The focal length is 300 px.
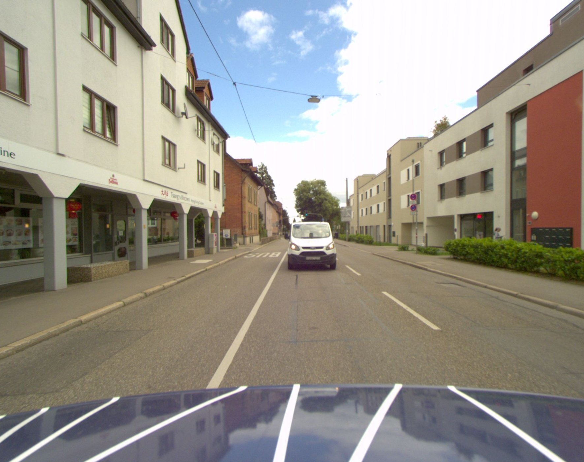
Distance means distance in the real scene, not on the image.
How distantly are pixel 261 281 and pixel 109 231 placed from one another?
8820mm

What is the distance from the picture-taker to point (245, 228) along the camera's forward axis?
34698 mm

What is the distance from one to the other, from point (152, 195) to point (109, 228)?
341cm

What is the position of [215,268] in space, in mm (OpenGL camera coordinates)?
(-3548, -1740, -14007)

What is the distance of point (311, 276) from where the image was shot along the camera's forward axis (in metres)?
11.0

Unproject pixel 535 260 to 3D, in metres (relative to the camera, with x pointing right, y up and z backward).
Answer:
(7.65, -0.94, -9.30)

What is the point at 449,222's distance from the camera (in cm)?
2770

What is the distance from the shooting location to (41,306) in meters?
6.93

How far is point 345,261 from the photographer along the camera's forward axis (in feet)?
54.2

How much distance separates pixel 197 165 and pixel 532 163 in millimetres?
18513

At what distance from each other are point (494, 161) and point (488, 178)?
1.40 meters

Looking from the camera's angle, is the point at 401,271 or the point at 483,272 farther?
the point at 401,271

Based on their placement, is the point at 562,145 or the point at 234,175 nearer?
the point at 562,145

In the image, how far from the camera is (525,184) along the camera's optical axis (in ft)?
56.0

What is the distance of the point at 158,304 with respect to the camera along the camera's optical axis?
740cm

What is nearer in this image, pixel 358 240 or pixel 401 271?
pixel 401 271

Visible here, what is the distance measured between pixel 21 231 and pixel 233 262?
894 cm

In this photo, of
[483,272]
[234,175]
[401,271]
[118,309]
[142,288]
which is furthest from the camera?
[234,175]

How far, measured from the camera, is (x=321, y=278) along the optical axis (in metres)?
10.7

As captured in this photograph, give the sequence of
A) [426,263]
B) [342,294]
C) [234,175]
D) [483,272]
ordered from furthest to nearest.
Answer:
[234,175] > [426,263] > [483,272] > [342,294]

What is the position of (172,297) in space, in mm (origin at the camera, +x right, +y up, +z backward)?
(-3232, -1792, -8207)

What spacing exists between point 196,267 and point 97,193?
5.07 m

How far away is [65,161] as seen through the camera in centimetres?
830
